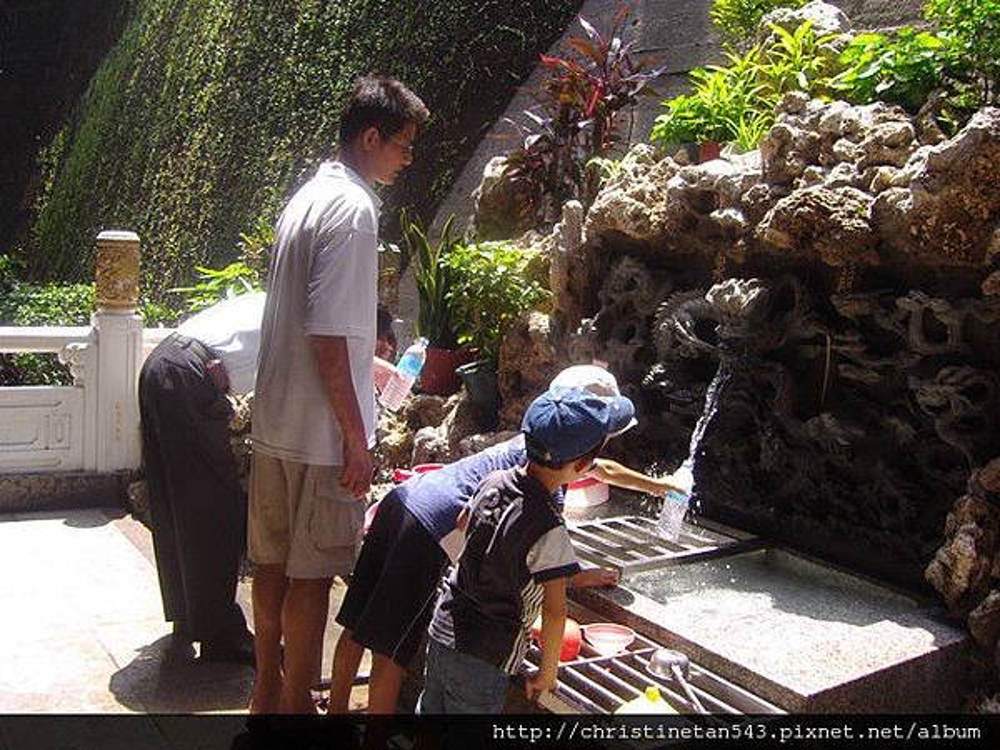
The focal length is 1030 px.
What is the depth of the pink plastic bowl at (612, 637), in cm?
332.0
